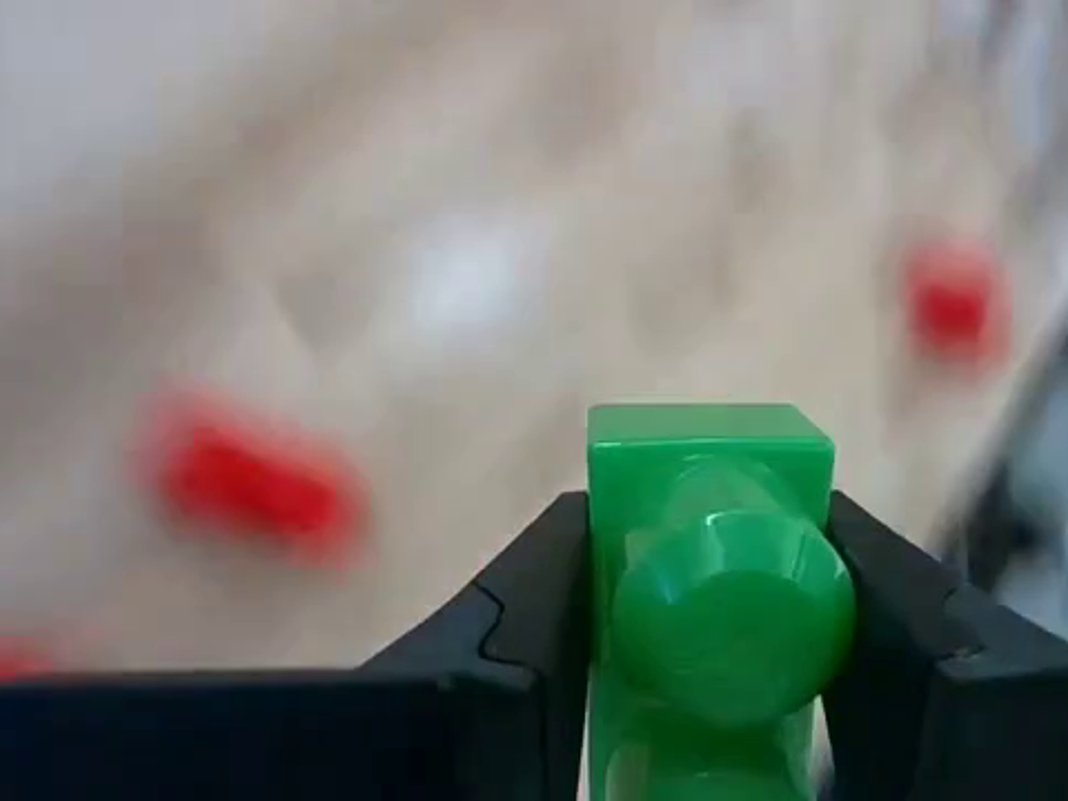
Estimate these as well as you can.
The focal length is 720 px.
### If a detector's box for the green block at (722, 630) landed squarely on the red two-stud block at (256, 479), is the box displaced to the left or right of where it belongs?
left

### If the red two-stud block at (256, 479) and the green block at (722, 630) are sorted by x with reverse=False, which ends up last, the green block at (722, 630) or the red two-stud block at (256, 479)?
the green block

